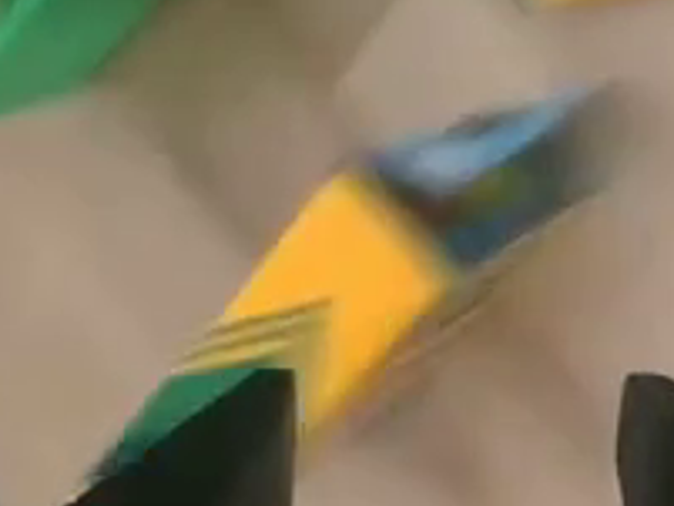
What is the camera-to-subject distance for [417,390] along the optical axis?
26.2cm

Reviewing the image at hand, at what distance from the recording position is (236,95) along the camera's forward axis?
0.910 feet

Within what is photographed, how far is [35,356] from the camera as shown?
340 millimetres

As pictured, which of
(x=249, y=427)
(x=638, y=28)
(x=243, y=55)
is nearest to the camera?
(x=249, y=427)

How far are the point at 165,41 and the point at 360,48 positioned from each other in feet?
0.201

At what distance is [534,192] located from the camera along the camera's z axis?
0.197 m

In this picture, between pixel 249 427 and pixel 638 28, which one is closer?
pixel 249 427

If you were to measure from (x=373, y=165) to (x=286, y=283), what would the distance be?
2.5cm

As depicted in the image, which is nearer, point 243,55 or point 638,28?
point 638,28

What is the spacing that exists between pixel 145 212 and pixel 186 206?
15 millimetres

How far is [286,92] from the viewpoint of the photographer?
0.880 feet

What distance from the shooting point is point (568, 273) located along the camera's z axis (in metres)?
0.234

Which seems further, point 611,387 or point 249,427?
point 611,387

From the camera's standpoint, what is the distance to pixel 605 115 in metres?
0.223

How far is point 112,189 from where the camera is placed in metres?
0.308

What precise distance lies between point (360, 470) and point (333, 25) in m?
0.111

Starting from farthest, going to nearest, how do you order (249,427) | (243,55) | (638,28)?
(243,55) > (638,28) > (249,427)

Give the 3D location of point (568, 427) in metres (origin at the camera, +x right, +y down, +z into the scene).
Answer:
(0.052, 0.039, 0.240)

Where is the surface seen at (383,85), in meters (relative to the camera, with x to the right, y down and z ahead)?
(0.011, -0.039, 0.252)

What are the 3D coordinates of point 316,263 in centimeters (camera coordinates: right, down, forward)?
(-0.3, 0.2, 17.7)

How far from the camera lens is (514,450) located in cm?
24.9

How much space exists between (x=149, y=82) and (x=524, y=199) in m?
0.136

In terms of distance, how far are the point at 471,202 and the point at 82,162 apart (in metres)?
0.168
